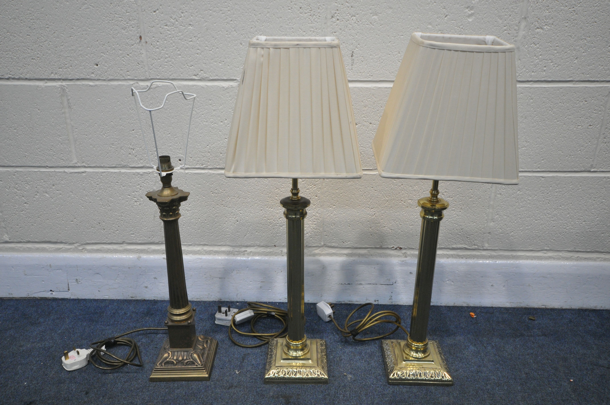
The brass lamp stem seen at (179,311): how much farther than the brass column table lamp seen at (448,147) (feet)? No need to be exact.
roughly 1 foot

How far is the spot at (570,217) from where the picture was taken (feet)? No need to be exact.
roughly 5 feet

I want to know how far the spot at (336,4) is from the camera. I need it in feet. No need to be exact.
roughly 4 feet

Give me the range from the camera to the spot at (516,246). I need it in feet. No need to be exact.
roughly 5 feet

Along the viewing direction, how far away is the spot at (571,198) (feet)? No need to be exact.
roughly 5 feet

